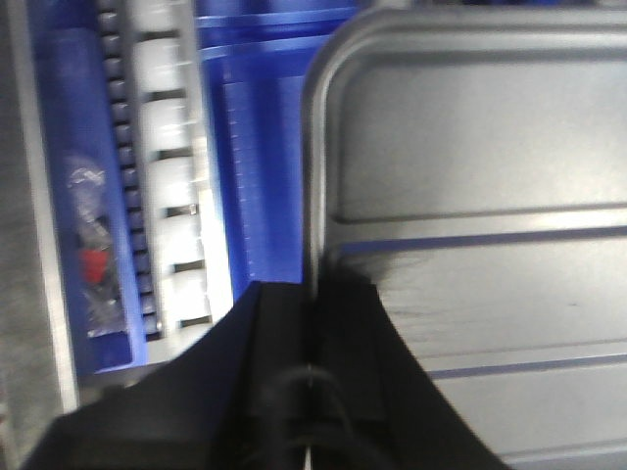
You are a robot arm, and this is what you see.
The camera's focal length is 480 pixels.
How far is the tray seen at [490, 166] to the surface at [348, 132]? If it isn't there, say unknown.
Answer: approx. 0.034 m
